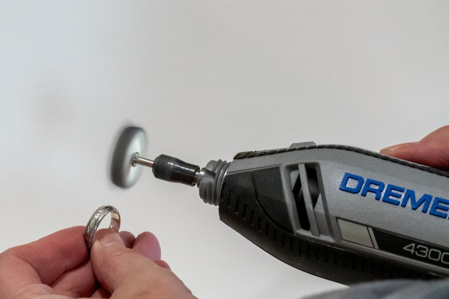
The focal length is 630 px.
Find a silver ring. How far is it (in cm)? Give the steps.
Position in the image: (98, 220)
Endpoints: (84, 239), (116, 208)
Span in the image = √((116 - 84)² + (239 - 208)²) = 45 px
Actual span ≈ 1.7 cm
Depth = focal length × actual span / span in the image = 630 × 1.7 / 45 = 23.8 cm
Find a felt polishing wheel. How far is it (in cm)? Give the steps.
Position in the image: (126, 156)
Endpoints: (120, 186), (135, 127)
Span in the image = √((135 - 120)² + (186 - 127)²) = 61 px
Actual span ≈ 2.9 cm
Depth = focal length × actual span / span in the image = 630 × 2.9 / 61 = 30.0 cm
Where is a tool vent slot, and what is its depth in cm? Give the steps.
Position in the image: (303, 197)
Endpoints: (306, 164), (306, 230)
Span in the image = 230 - 164 = 66 px
Actual span ≈ 2.5 cm
Depth = focal length × actual span / span in the image = 630 × 2.5 / 66 = 23.9 cm
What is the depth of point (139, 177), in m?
0.308
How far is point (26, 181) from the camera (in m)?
0.262
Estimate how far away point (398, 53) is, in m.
0.336
